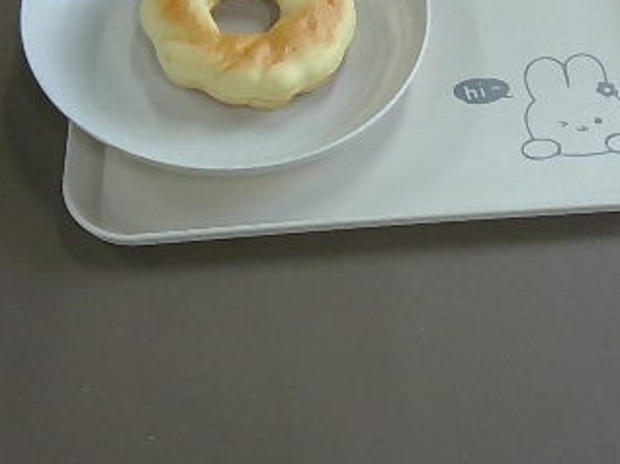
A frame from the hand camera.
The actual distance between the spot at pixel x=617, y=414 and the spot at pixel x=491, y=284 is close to 77 mm.
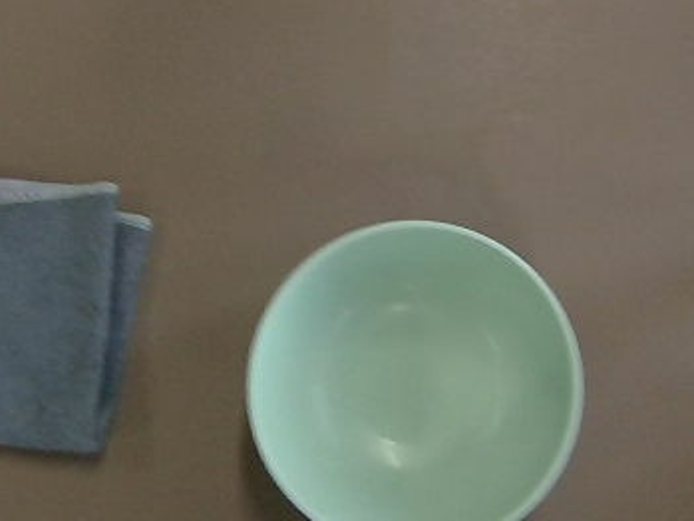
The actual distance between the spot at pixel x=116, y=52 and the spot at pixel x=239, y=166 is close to 88 mm.
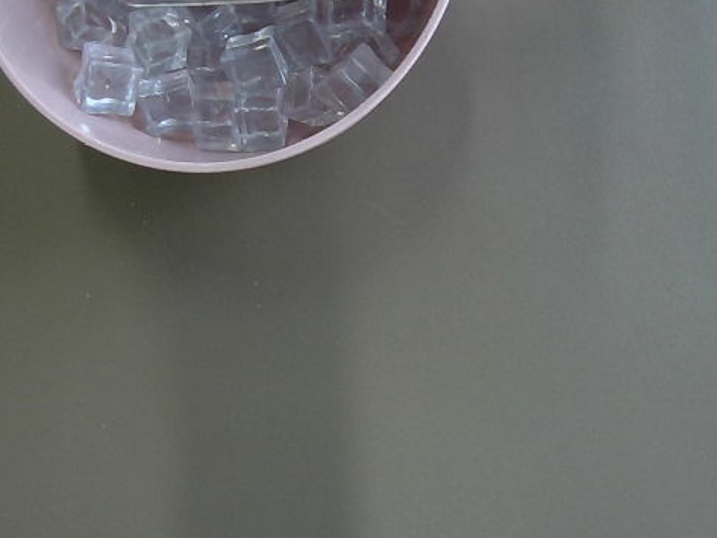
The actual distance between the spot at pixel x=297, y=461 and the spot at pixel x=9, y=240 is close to 193 mm.
